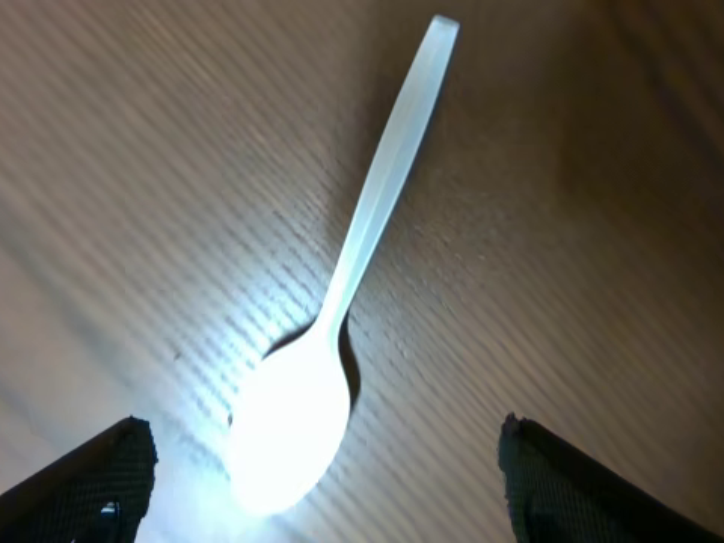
Find the distance between pixel (x=315, y=240) and the camera. Give it in cm. Tell me briefly. Pixel (x=315, y=240) sits 16.3 cm from the camera.
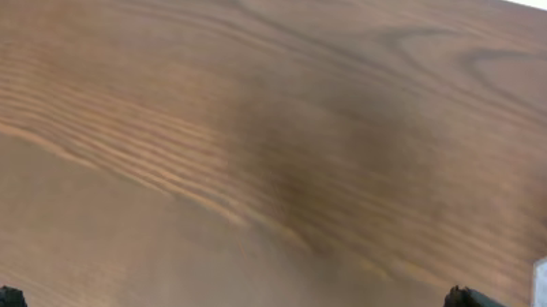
Find the distance between pixel (x=467, y=138) and the camera. Give it in cm. Tell me briefly. Pixel (x=467, y=138) sits 45.2 cm from the camera.
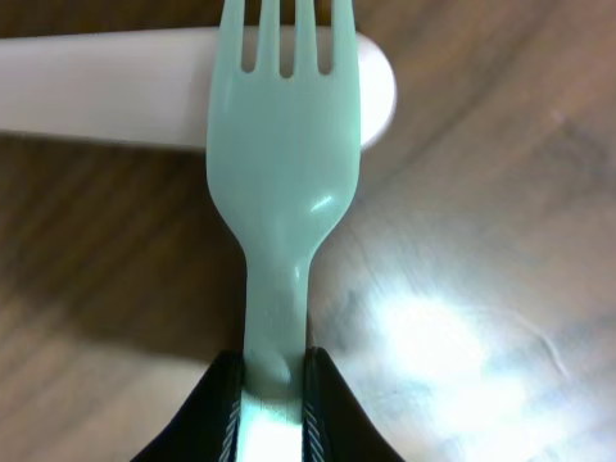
Find the distance between pixel (x=172, y=398) and the camera. Give it in cm. Tell me briefly. Pixel (x=172, y=398) sits 10.2 cm from the camera.
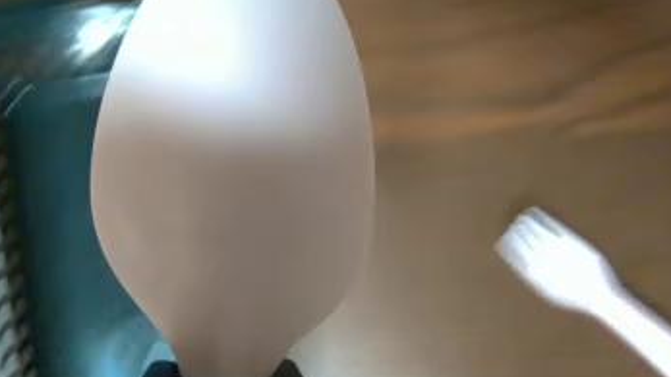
Find the distance between pixel (x=399, y=151) and the camera. Give it in cm. Tell me briefly. Pixel (x=399, y=151) sits 32.0 cm from the camera.
